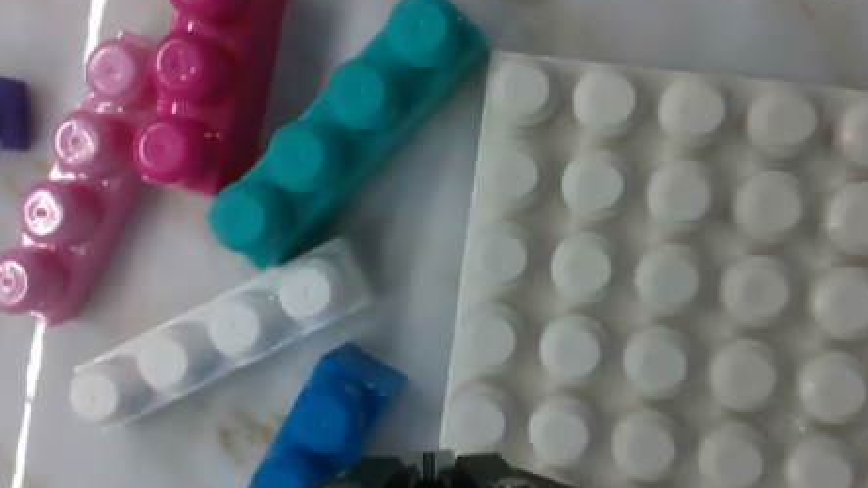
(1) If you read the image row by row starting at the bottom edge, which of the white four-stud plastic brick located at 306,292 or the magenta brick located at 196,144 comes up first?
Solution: the white four-stud plastic brick
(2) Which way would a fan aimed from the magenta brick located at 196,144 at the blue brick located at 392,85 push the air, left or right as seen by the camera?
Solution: right
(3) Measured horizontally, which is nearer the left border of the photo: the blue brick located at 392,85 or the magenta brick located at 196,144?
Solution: the magenta brick
